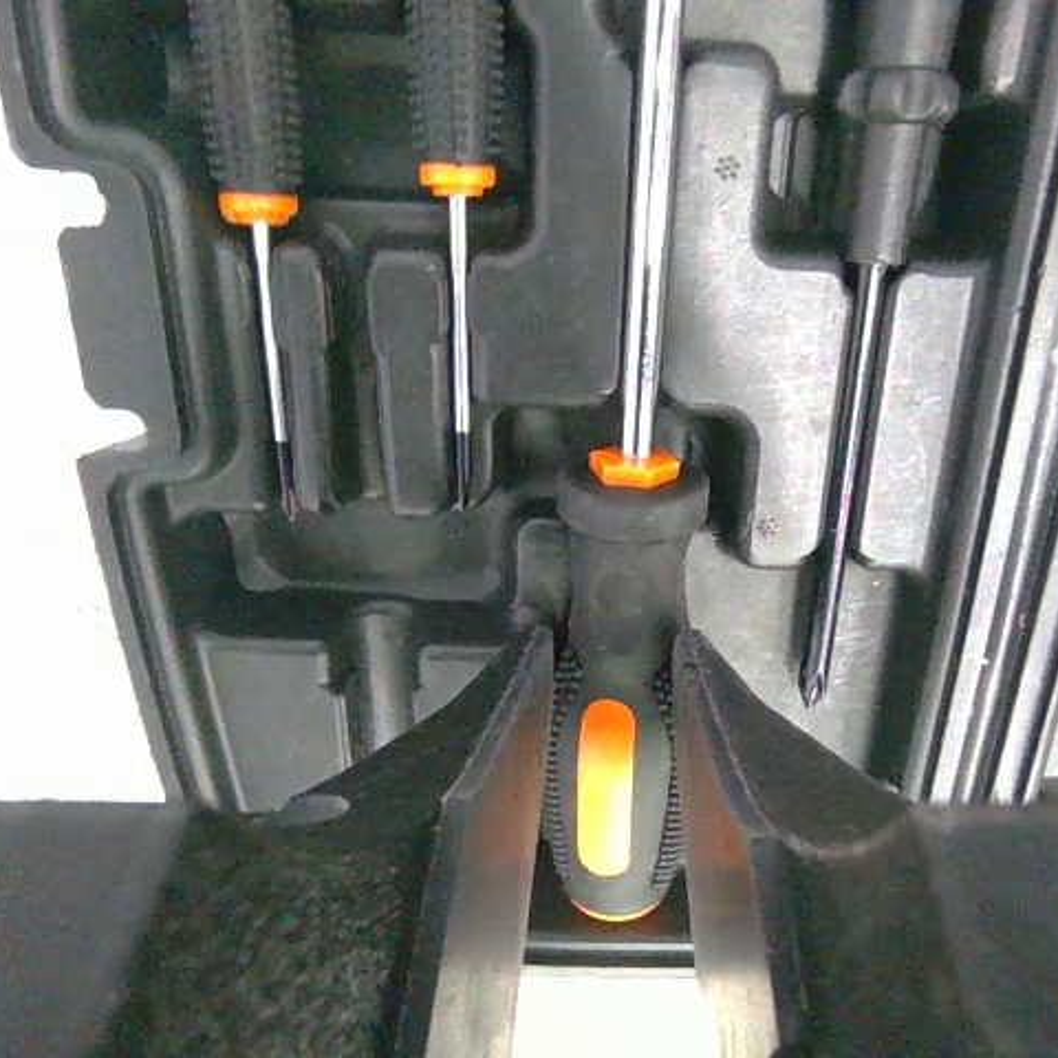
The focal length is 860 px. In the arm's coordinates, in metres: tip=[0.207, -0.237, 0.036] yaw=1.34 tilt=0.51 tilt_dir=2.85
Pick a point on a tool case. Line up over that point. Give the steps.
Tool case: pixel (298, 640)
Where the gripper would land: (607, 647)
Gap right in the picture ≈ -0.054 m
Gap up in the picture ≈ 0.000 m
Picture right, in the arm's axes = (cos(yaw), sin(yaw)) = (cos(1.34), sin(1.34)) = (0.229, 0.973)
Picture up, in the arm's axes = (-sin(yaw), cos(yaw)) = (-0.973, 0.229)
Move = gap right * picture right + gap up * picture up = -0.054 * (0.229, 0.973) + 0.000 * (-0.973, 0.229) = (-0.012, -0.053) m
Target = tip + move = (0.207, -0.237) + (-0.012, -0.053) = (0.195, -0.290) m
Distance to move = sqrt((-0.012)^2 + (-0.053)^2) = 0.054 m
Lined up already (within 0.02 m)? 0.054 >= 0.02, so no
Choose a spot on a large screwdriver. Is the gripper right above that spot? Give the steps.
Large screwdriver: pixel (900, 89)
Where the gripper would land: (607, 647)
Gap right in the picture ≈ 0.040 m
Gap up in the picture ≈ 0.087 m
Picture right, in the arm's axes = (cos(yaw), sin(yaw)) = (cos(1.34), sin(1.34)) = (0.229, 0.973)
Picture up, in the arm's axes = (-sin(yaw), cos(yaw)) = (-0.973, 0.229)
Move = gap right * picture right + gap up * picture up = 0.040 * (0.229, 0.973) + 0.087 * (-0.973, 0.229) = (-0.075, 0.059) m
Target = tip + move = (0.207, -0.237) + (-0.075, 0.059) = (0.132, -0.178) m
Distance to move = sqrt((-0.075)^2 + 0.059^2) = 0.095 m
Lined up (within 0.02 m)? 0.095 >= 0.02, so no
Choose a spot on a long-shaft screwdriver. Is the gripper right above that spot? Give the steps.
Long-shaft screwdriver: pixel (243, 45)
Where the gripper would land: (607, 647)
Gap right in the picture ≈ -0.048 m
Gap up in the picture ≈ 0.092 m
Picture right, in the arm's axes = (cos(yaw), sin(yaw)) = (cos(1.34), sin(1.34)) = (0.229, 0.973)
Picture up, in the arm's axes = (-sin(yaw), cos(yaw)) = (-0.973, 0.229)
Move = gap right * picture right + gap up * picture up = -0.048 * (0.229, 0.973) + 0.092 * (-0.973, 0.229) = (-0.101, -0.026) m
Target = tip + move = (0.207, -0.237) + (-0.101, -0.026) = (0.106, -0.263) m
Distance to move = sqrt((-0.101)^2 + (-0.026)^2) = 0.104 m
Lined up (within 0.02 m)? 0.104 >= 0.02, so no
